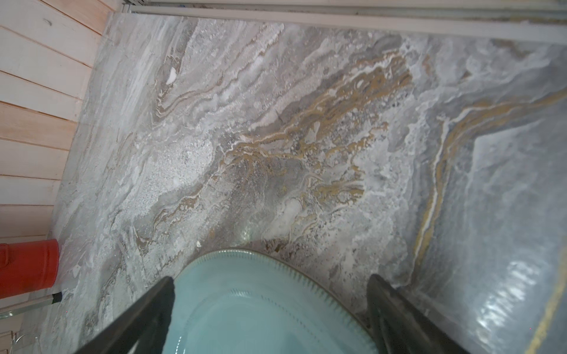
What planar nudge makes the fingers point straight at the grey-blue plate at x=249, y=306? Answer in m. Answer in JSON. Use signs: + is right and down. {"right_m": -0.01, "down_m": 0.05}
